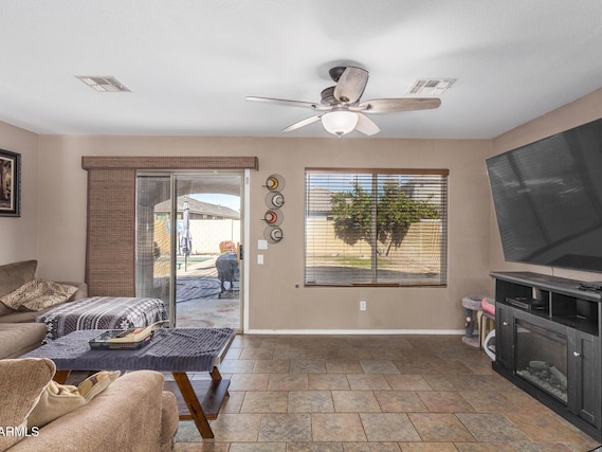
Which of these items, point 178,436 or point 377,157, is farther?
point 377,157

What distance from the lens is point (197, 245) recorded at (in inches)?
186

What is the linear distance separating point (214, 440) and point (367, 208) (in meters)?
3.19

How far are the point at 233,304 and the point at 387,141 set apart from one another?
2.96 metres

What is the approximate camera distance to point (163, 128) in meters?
4.25

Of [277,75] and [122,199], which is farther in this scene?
[122,199]

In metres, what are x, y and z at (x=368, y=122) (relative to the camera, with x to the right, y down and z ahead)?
(0.55, -0.83, 2.86)

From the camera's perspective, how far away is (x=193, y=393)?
2296 millimetres

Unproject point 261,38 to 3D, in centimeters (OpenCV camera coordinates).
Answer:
(-25, -118, 225)

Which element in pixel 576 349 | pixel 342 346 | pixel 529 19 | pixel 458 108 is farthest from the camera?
pixel 342 346

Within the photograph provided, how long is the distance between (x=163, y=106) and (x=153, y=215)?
5.53 feet

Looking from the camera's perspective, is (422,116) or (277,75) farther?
(422,116)

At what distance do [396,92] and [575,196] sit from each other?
5.29 ft

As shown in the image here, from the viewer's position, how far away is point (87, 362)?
2237mm

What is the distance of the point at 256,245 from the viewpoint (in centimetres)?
459

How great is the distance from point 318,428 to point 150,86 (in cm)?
297

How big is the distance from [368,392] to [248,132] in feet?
10.4

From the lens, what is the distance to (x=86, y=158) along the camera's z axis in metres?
4.49

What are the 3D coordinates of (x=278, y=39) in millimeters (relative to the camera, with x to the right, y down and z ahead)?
(-140, -1176, 2251)

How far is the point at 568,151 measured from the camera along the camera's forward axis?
2614 millimetres

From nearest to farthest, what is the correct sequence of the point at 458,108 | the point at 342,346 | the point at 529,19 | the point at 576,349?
the point at 529,19 → the point at 576,349 → the point at 458,108 → the point at 342,346

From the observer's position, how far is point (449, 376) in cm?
331

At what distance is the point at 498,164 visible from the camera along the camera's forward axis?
3390 mm
